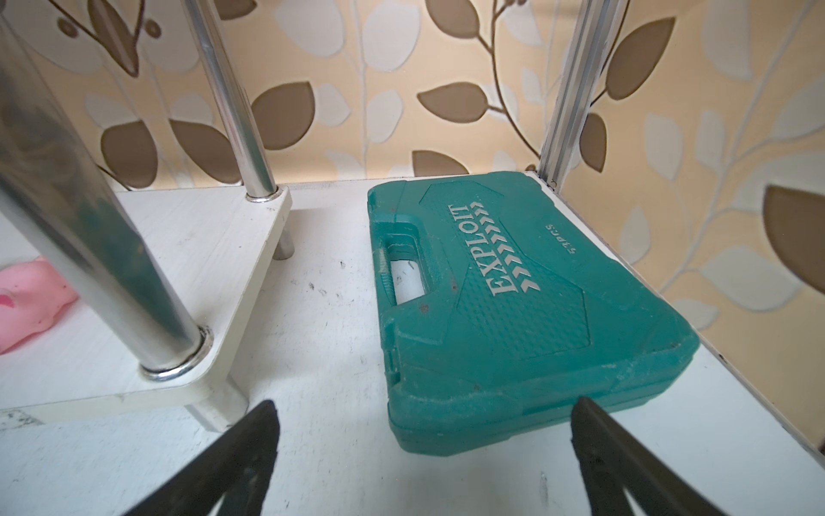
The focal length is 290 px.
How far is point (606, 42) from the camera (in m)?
0.39
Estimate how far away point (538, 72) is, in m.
0.42
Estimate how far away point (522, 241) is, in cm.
23.5
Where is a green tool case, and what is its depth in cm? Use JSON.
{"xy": [534, 327], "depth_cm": 17.4}
